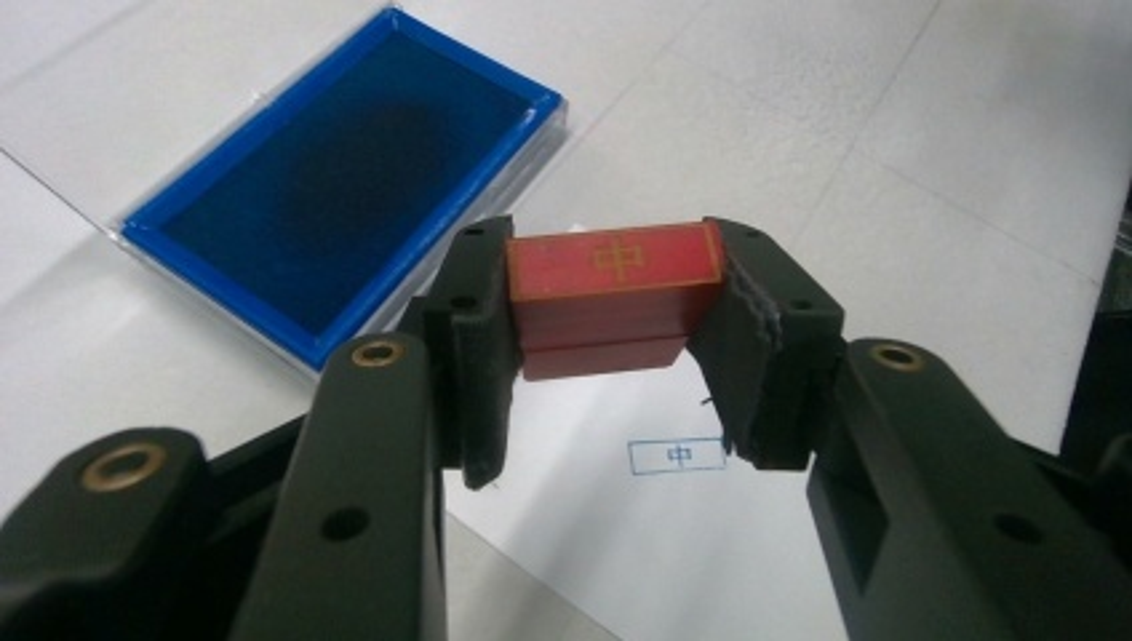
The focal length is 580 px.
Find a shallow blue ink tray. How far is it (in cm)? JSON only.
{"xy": [337, 174], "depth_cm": 19.7}
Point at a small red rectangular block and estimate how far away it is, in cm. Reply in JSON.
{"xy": [610, 297], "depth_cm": 7.9}
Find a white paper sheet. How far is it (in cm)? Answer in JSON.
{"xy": [642, 535], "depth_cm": 16.7}
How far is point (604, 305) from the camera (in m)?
0.08
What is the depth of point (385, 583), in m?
0.05
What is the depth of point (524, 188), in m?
0.22
